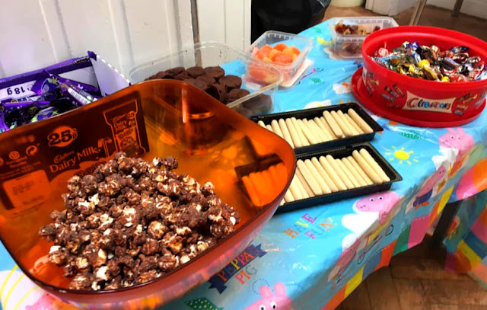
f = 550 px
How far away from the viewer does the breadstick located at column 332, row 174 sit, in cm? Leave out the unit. 71.8
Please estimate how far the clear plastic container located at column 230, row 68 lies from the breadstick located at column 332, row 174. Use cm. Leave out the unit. 31.7
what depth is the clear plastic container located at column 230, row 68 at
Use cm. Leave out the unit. 94.5
